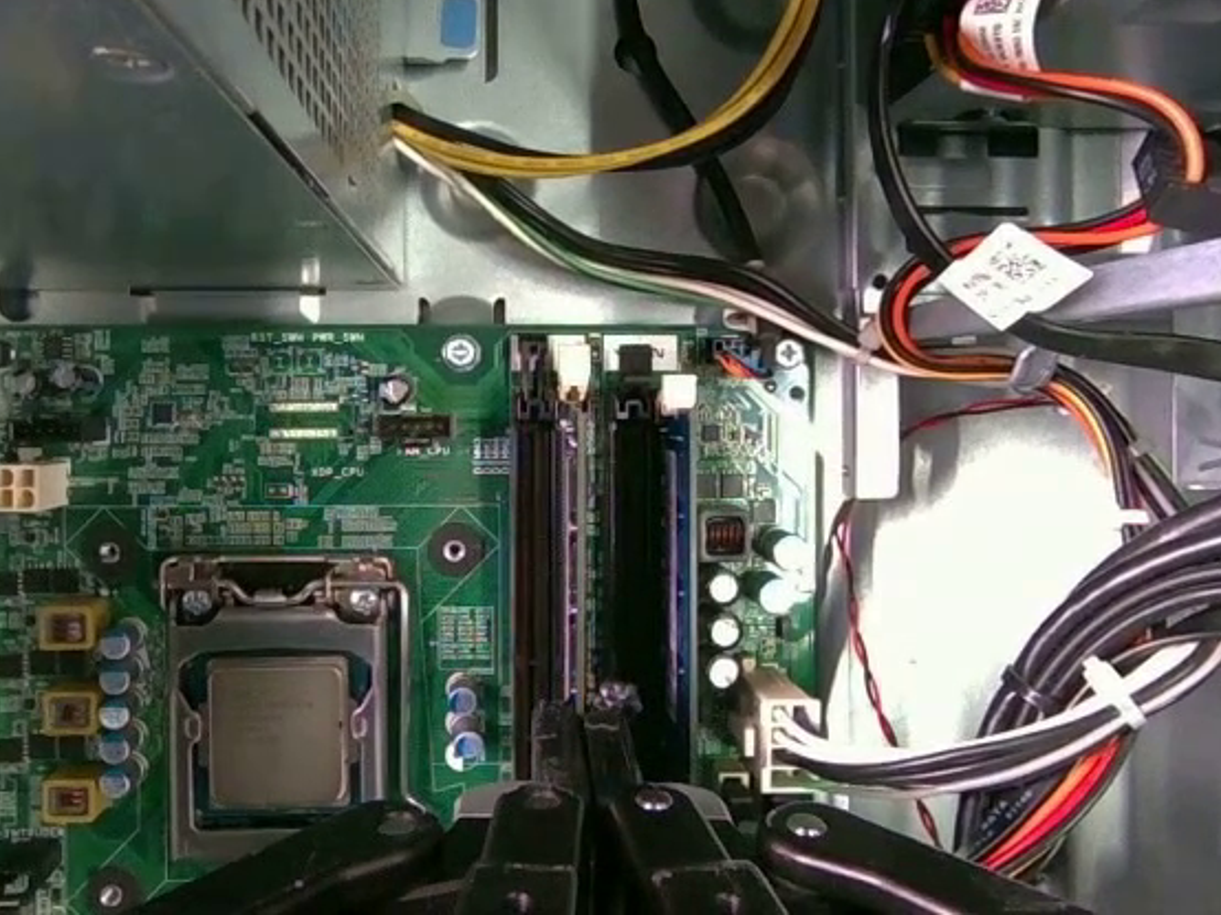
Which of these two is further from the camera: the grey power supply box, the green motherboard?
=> The green motherboard
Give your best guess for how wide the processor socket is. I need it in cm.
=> About 3.0 cm
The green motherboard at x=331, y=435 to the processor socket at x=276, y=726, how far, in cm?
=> About 6.3 cm
